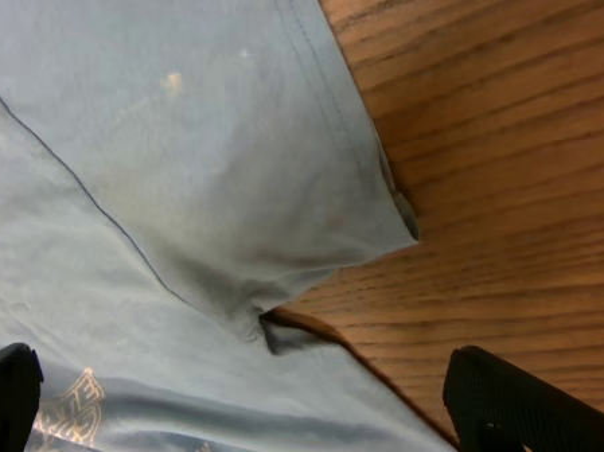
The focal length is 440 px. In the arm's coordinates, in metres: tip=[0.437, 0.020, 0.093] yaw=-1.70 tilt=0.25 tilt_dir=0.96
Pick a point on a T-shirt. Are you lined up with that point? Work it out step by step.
T-shirt: at (104, 175)
Spot straight below the gripper: (295, 221)
Offset right in the image ~ -0.091 m
Offset up in the image ~ 0.014 m
Image right, in the arm's axes = (cos(yaw), sin(yaw)) = (cos(-1.70), sin(-1.70)) = (-0.129, -0.992)
Image up, in the arm's axes = (-sin(yaw), cos(yaw)) = (0.992, -0.129)
Move = offset right * image right + offset up * image up = -0.091 * (-0.129, -0.992) + 0.014 * (0.992, -0.129) = (0.026, 0.088) m
Target = tip + move = (0.437, 0.020) + (0.026, 0.088) = (0.463, 0.108) m
Distance to move = sqrt(0.026**2 + 0.088**2) = 0.092 m
Lined up (within 0.02 m)? 0.092 >= 0.02, so no
